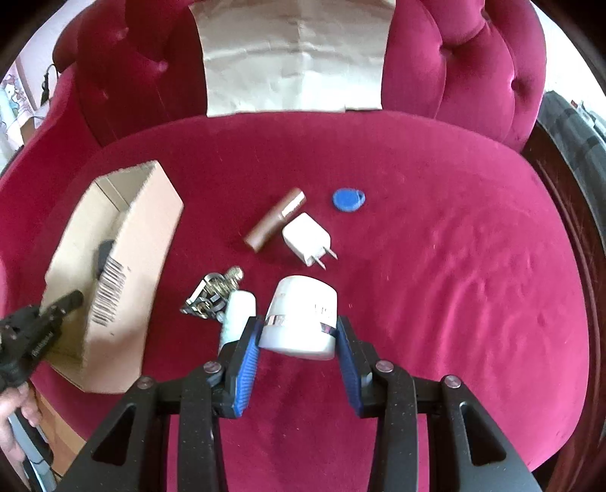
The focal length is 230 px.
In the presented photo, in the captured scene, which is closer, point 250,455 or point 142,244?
point 250,455

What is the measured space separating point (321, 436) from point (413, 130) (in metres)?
0.403

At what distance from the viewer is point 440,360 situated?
0.526ft

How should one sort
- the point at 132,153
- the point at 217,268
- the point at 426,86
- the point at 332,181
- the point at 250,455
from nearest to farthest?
the point at 250,455 < the point at 217,268 < the point at 332,181 < the point at 426,86 < the point at 132,153

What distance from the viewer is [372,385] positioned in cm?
7.0

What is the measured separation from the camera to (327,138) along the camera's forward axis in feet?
0.917

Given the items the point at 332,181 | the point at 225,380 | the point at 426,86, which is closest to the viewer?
the point at 225,380

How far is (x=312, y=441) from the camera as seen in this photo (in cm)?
14.1

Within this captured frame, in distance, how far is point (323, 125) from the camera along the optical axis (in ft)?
0.970

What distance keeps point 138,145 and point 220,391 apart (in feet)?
1.582

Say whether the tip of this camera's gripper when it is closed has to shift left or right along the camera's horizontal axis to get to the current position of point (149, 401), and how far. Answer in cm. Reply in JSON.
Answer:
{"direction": "left", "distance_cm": 4.9}

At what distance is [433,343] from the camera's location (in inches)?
6.59

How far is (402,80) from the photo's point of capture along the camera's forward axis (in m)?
0.279

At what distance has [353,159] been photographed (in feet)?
0.848

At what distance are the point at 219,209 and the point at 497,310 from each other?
31.7 cm

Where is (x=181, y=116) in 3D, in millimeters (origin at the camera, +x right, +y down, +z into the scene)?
(-242, -302, 367)

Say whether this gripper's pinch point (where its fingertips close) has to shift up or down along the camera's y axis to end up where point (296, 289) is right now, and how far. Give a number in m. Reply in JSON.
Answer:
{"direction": "up", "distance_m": 0.023}

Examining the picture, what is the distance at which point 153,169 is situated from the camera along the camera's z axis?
174 mm

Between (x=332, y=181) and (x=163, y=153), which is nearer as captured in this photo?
(x=332, y=181)

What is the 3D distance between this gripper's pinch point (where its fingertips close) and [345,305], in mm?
68

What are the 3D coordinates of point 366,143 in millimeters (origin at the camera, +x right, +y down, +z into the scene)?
(88, -158, 272)

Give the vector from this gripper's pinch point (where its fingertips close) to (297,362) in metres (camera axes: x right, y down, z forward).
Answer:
(-0.003, 0.041, 0.041)

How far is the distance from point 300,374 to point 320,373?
0.050 ft

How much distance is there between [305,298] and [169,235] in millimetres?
180

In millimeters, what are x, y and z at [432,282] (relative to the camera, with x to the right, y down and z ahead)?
(123, 18, 189)

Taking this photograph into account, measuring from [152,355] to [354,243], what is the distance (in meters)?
0.217

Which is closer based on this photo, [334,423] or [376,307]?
[334,423]
